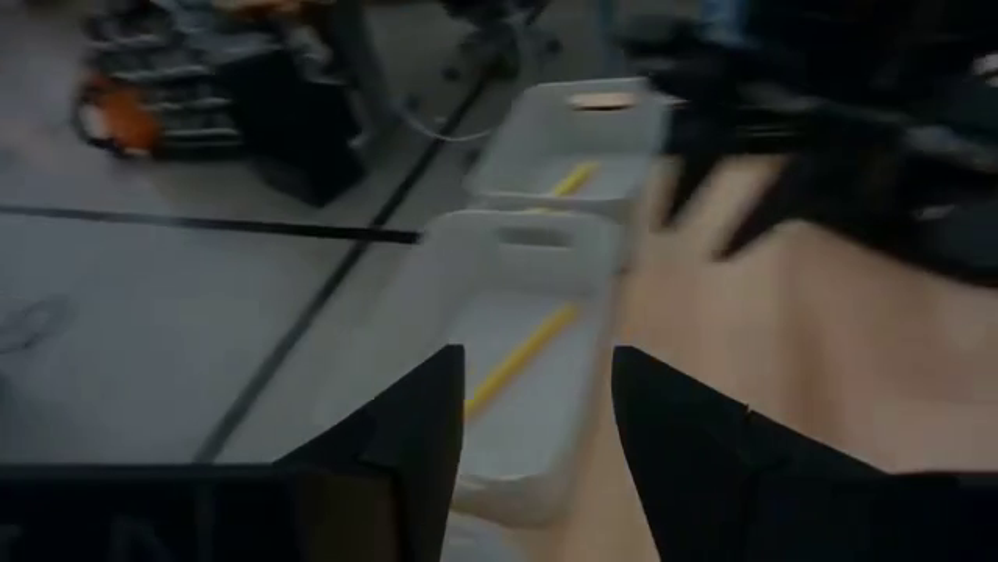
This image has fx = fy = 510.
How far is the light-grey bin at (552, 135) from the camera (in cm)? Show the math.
Real size ≈ 15.4 cm
Opposite edges: (504, 121), (648, 177)
Apparent size = √((648 - 504)² + (177 - 121)²) = 155 px
Depth = focal length × real size / apparent size = 510 × 15.4 / 155 = 50.7 cm
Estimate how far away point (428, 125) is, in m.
2.535
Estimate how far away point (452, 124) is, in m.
2.500
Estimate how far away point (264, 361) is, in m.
1.600
